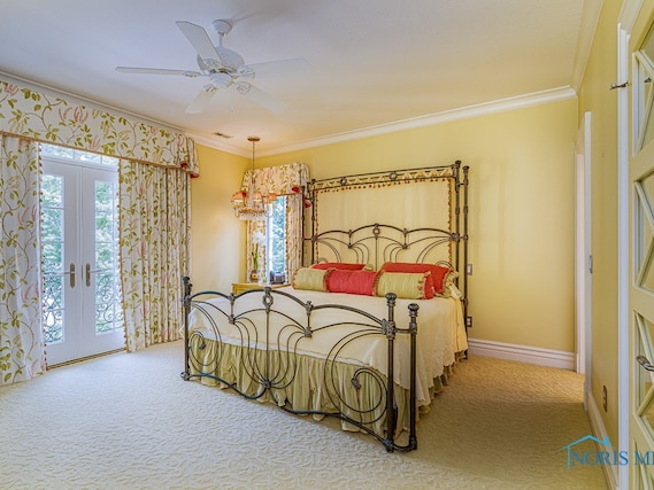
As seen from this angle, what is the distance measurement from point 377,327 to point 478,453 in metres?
0.94

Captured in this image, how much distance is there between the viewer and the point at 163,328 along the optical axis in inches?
184

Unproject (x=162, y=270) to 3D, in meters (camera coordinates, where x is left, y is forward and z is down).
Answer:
(2.07, 4.65, 0.32)

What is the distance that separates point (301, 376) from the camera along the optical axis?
8.97 feet

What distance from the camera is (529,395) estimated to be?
3.07 m

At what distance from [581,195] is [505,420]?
85.8 inches

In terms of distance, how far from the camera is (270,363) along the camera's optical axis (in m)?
2.91

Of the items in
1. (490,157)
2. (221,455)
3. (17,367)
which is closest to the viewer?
(221,455)

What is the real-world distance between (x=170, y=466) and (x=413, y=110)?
3979mm

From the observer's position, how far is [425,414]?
8.96 feet

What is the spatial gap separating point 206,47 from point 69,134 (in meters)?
2.37

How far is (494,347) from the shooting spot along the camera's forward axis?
4.08 m

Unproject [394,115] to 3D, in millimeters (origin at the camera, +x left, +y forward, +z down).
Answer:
(-794, 4382, -1524)

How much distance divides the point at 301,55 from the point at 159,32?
107 centimetres

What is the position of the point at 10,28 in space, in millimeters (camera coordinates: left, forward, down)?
(2216, 2569, -1522)

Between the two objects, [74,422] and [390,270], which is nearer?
[74,422]

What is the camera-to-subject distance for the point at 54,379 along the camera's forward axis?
11.2 ft

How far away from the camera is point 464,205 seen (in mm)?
4180

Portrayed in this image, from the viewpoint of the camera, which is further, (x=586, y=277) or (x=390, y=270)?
(x=390, y=270)

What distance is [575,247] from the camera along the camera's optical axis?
11.9 ft

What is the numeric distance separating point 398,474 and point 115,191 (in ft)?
13.6

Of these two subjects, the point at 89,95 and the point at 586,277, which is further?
the point at 89,95

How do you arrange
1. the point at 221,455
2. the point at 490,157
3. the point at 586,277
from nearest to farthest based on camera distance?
the point at 221,455 < the point at 586,277 < the point at 490,157
